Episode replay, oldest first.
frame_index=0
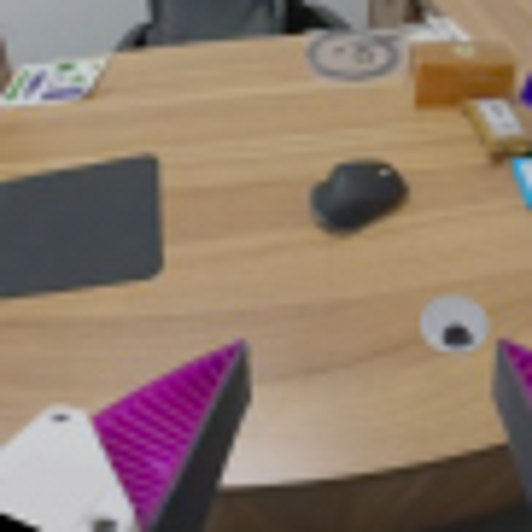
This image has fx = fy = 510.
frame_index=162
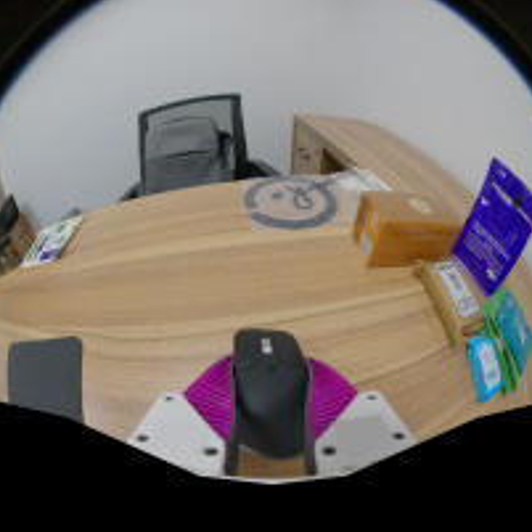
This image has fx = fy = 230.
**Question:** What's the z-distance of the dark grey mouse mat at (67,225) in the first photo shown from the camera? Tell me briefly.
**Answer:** It's roughly 60.9 cm from the lens.

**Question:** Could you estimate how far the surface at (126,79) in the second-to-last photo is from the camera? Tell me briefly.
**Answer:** I'd estimate 81.7 cm.

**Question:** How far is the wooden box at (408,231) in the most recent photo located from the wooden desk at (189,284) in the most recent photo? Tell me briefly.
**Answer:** Around 27.1 cm, point to point.

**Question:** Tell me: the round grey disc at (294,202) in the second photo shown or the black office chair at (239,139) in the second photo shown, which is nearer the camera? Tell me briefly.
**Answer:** The closer one is the round grey disc.

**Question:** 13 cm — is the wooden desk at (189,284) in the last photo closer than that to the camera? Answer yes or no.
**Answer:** No.

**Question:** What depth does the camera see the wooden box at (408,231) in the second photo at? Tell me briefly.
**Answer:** 23.7 cm or so.

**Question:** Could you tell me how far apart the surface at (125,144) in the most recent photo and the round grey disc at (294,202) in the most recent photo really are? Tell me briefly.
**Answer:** 147.1 cm

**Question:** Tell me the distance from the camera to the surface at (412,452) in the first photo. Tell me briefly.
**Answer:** Looks like 40.8 cm.

